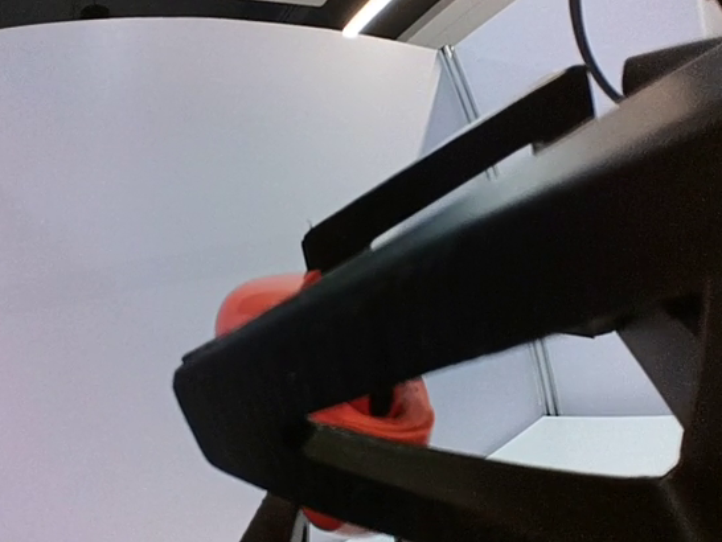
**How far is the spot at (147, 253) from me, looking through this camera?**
0.589m

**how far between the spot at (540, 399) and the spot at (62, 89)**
1.152m

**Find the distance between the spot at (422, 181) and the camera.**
0.093m

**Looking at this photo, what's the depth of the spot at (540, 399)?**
0.993m

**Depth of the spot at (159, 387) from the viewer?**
0.565m

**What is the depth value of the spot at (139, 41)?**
0.616m

